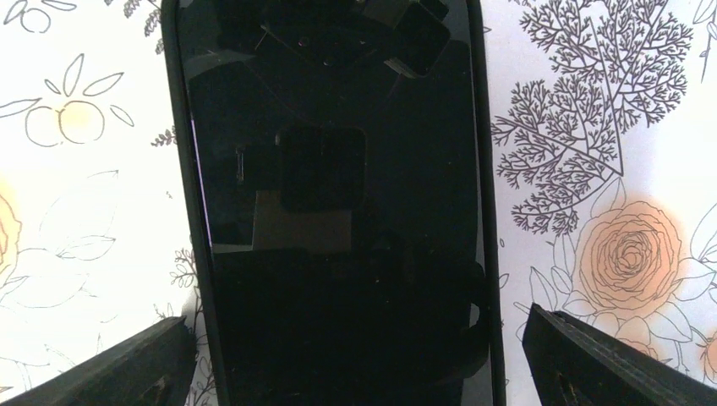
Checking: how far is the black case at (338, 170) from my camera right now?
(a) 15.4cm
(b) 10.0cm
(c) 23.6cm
b
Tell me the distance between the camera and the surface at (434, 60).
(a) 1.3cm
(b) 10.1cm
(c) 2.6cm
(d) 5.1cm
b
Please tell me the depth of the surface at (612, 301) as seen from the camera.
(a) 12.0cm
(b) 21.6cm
a
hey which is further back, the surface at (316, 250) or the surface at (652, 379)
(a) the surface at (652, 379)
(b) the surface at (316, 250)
b
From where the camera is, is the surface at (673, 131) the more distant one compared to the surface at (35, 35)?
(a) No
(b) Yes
b
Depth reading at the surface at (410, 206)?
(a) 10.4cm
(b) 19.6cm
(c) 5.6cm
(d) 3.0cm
a
